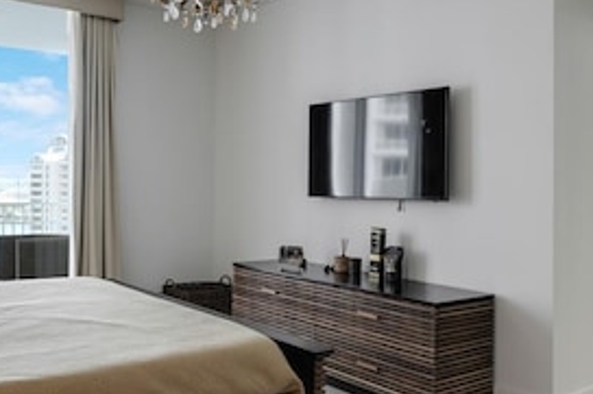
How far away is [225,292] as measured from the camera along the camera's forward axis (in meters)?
5.82

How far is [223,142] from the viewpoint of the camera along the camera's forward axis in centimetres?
614

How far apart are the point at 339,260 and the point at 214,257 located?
1867mm

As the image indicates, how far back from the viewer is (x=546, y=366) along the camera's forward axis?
3.90 meters

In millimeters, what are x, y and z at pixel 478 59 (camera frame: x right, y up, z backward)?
(1098, 853, -4207)

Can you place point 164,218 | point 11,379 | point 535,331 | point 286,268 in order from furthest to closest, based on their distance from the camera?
point 164,218 → point 286,268 → point 535,331 → point 11,379

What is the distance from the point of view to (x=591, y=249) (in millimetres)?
4192

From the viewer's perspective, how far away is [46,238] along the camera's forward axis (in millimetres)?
4769

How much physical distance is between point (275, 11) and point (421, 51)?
1.59m

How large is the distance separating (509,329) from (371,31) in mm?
2232

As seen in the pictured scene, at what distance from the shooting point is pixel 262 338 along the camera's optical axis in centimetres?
281

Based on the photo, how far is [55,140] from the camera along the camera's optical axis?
5.54m

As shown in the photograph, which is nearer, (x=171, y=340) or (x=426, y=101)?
(x=171, y=340)

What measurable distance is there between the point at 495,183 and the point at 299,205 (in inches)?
68.5

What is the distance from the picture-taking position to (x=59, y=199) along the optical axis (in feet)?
18.2

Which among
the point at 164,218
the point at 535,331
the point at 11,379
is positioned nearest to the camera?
the point at 11,379

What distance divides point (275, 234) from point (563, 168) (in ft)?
7.99

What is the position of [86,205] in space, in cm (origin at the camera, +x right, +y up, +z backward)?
(-173, -7, -519)

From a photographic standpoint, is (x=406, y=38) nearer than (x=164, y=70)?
Yes

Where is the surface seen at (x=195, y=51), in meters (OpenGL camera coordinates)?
(-0.96, 1.37, -6.02)

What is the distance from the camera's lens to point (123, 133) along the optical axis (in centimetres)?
555

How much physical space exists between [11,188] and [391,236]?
11.4 feet

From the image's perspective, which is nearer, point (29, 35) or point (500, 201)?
point (500, 201)
